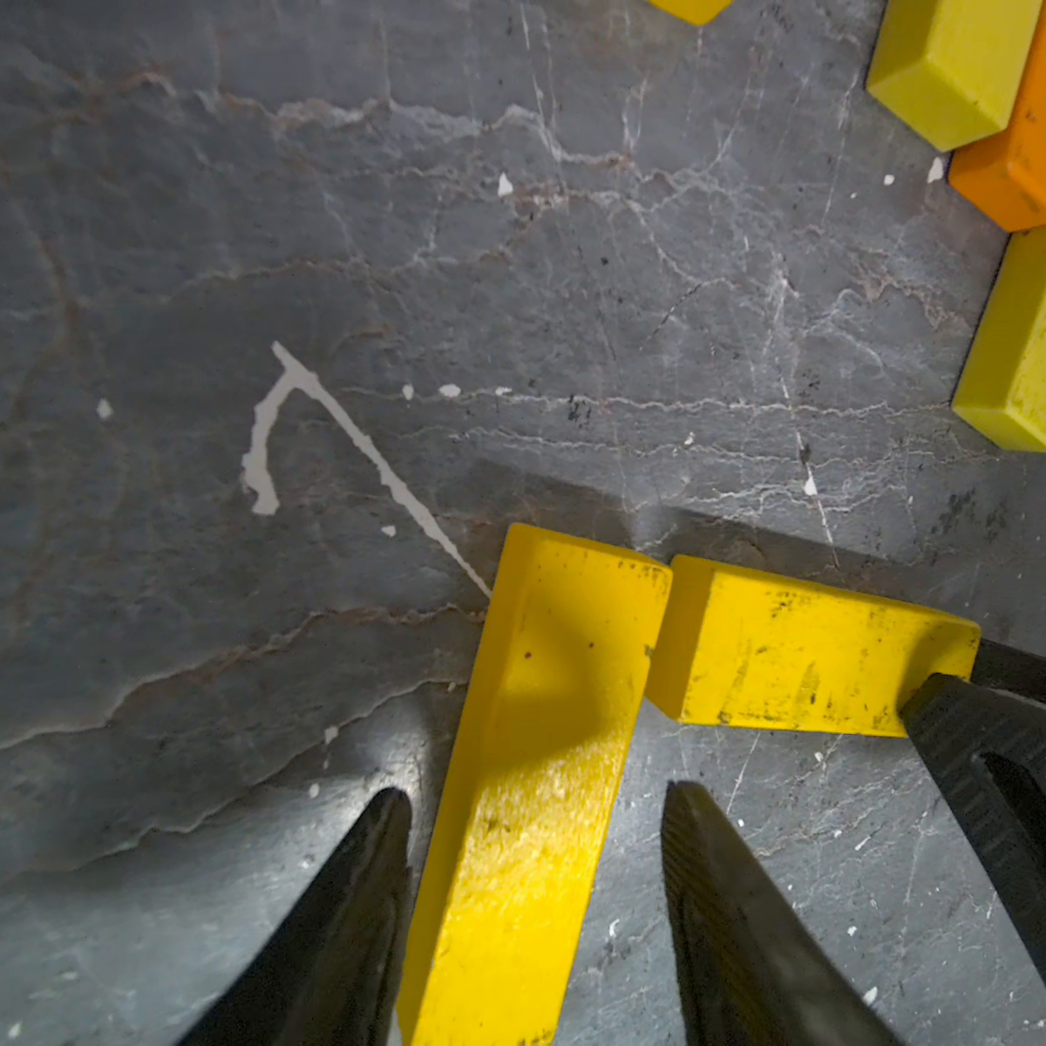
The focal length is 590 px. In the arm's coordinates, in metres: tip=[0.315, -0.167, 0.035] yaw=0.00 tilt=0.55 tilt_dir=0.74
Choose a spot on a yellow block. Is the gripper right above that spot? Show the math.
Yellow block: at (546, 689)
Going straight down, the gripper lands at: (521, 805)
Offset right in the picture ≈ 0.005 m
Offset up in the picture ≈ 0.019 m
Picture right, in the arm's axes = (cos(yaw), sin(yaw)) = (cos(0.00), sin(0.00)) = (1.000, 0.000)
Picture up, in the arm's axes = (-sin(yaw), cos(yaw)) = (0.000, 1.000)
Move = offset right * picture right + offset up * picture up = 0.005 * (1.000, 0.000) + 0.019 * (0.000, 1.000) = (0.005, 0.019) m
New position = tip + move = (0.315, -0.167) + (0.005, 0.019) = (0.320, -0.148) m
Length of the move = sqrt(0.005^2 + 0.019^2) = 0.01965 m
Lined up (within 0.02 m)? 0.01965 < 0.02, so yes
